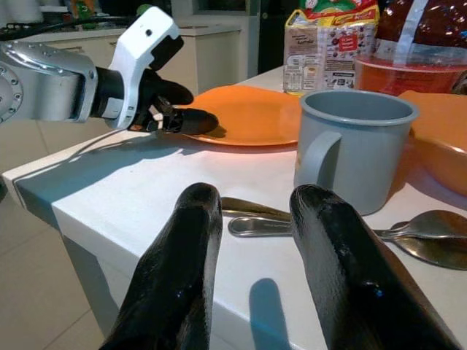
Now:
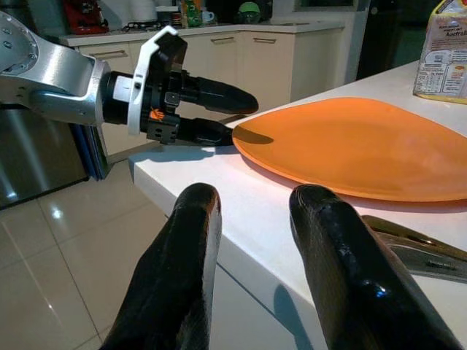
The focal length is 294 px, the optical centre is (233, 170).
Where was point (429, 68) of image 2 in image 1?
[291, 70]
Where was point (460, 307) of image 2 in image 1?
[278, 246]
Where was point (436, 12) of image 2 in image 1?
[288, 24]
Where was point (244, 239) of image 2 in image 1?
[123, 227]
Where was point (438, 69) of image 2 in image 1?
[297, 70]
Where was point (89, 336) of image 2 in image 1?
out of view
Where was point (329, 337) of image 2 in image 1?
on the gripper
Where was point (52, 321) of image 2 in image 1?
out of view
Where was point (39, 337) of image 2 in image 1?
out of view
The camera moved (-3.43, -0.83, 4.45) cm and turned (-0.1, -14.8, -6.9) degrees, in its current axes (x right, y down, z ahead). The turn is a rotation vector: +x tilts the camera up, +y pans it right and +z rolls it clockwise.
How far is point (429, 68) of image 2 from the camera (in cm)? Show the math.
In image 1: (291, 70)
Lens distortion: small
Without the rotation = (291, 70) rotated by (0.1, 14.8, 6.9) degrees = (389, 73)
Parallax in x = 389 - 429 = -40 px
Pixels from centre = 389 - 233 = 156 px
Depth = (focal length × move right - pixels from centre × move ahead) / parallax = (294 × (-3.43) - 156 × 4.45) / (-40) = (-1008.42 - 694.2) / (-40) = -1702.62 / (-40) = 42.6 cm
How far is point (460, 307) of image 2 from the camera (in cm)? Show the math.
In image 1: (278, 246)
Lens distortion: small
Without the rotation = (278, 246) rotated by (0.1, 14.8, 6.9) degrees = (350, 261)
Parallax in x = 350 - 460 = -110 px
Pixels from centre = 350 - 233 = 117 px
Depth = (focal length × move right - pixels from centre × move ahead) / parallax = (294 × (-3.43) - 117 × 4.45) / (-110) = (-1008.42 - 520.65) / (-110) = -1529.07 / (-110) = 13.9 cm
